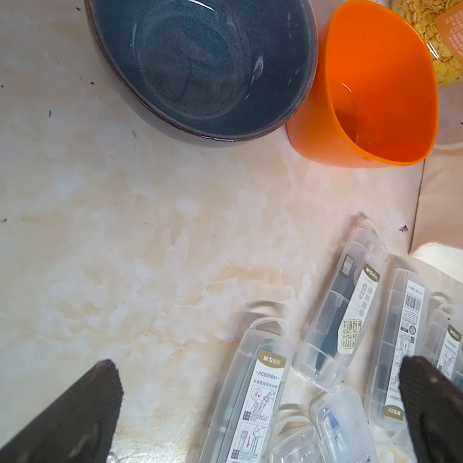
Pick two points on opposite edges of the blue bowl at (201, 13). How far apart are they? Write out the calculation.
Actual size ≈ 13.5 cm
Edge pixels: (93, 37), (317, 37)
Apparent size = 317 - 93 = 224 px
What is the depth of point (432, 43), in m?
0.319
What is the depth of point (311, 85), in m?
0.205
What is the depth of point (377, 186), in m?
0.315
